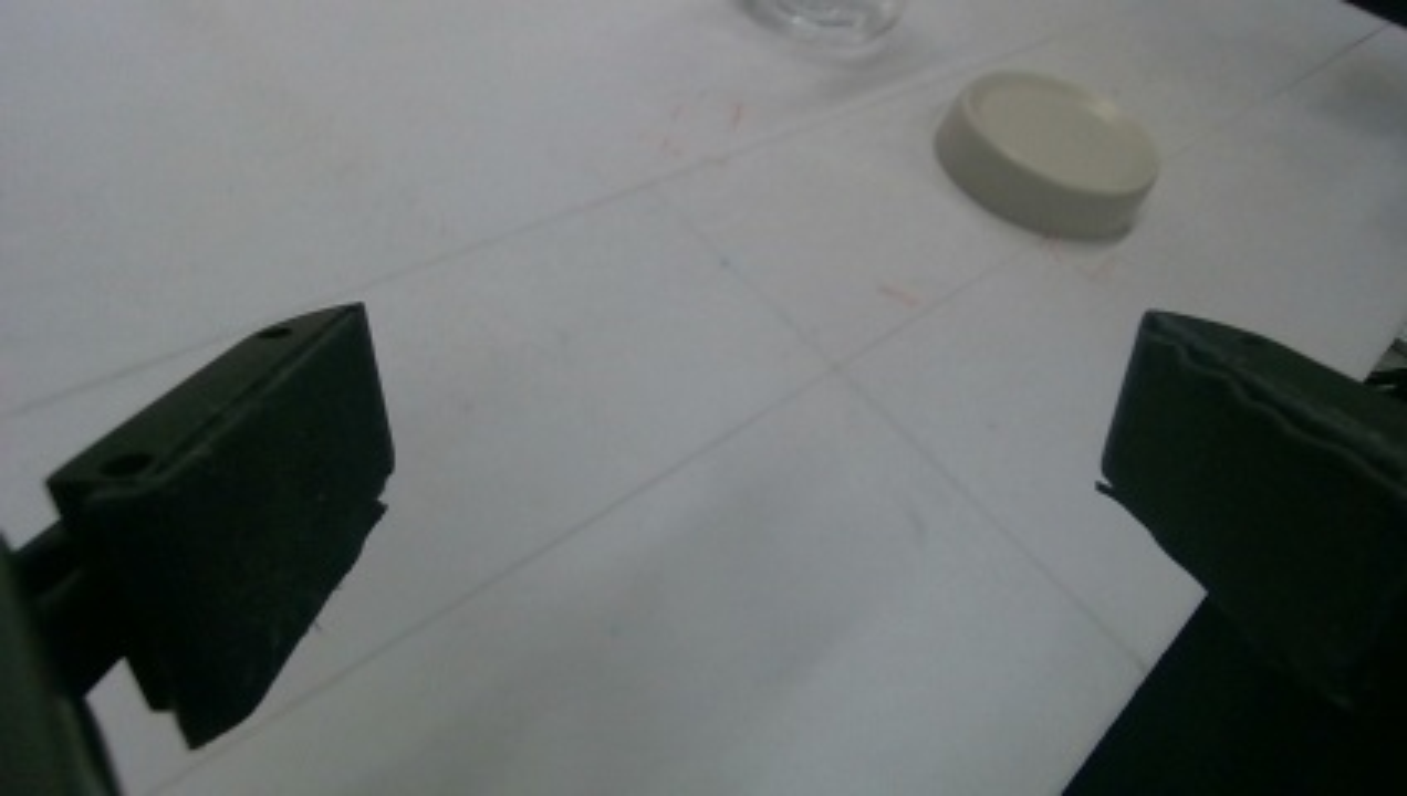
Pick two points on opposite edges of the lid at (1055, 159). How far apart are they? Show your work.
Actual size ≈ 8.0 cm
Opposite edges: (954, 105), (1141, 206)
Size in pixels = √((1141 - 954)² + (206 - 105)²) = 213 px
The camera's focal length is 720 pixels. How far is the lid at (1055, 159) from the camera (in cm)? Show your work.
Distance = focal length · actual size / size in pixels = 720 · 8.0 / 213 = 27.0 cm
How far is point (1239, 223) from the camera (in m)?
0.299
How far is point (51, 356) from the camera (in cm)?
16.5
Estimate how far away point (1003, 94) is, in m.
0.292
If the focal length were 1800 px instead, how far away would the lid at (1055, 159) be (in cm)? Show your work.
Distance = focal length · actual size / size in pixels = 1800 · 8.0 / 213 = 67.6 cm
